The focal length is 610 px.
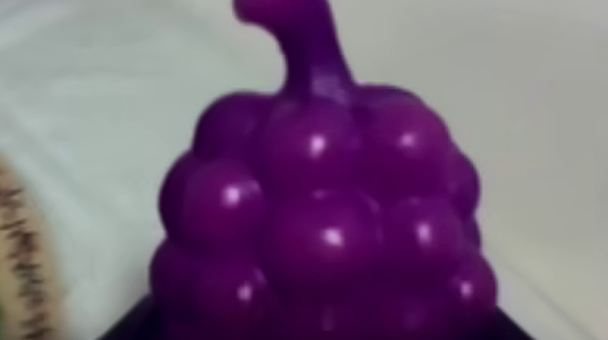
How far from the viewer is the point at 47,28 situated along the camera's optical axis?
0.535 meters

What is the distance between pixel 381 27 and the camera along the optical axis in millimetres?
513

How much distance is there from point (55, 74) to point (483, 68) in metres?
0.374

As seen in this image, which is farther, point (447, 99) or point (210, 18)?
point (210, 18)

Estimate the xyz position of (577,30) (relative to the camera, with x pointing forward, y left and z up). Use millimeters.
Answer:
(423, -208, 108)

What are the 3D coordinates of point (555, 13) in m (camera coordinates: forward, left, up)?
(0.424, -0.190, 0.120)

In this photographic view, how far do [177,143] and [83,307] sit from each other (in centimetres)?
16.8

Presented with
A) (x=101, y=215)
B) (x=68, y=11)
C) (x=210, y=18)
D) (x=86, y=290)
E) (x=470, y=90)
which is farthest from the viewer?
(x=210, y=18)

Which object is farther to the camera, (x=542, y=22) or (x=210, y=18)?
(x=210, y=18)

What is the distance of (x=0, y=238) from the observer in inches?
16.35

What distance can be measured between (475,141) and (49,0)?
1.418ft

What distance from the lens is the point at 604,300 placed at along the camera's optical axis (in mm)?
543

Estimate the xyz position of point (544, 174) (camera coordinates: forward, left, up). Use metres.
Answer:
(0.507, -0.212, -0.004)

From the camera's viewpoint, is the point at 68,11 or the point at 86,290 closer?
the point at 86,290

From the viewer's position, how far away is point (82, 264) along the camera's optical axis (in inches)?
17.24

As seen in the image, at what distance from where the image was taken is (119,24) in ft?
1.853

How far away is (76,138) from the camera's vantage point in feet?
1.604

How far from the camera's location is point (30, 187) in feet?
1.487

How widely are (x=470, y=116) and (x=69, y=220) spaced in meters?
0.346

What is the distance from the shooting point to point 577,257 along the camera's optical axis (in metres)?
0.535

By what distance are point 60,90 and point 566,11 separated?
427 mm

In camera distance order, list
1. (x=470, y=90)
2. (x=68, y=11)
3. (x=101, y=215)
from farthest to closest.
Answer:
(x=68, y=11) > (x=470, y=90) > (x=101, y=215)

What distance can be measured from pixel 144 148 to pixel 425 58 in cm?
25.1
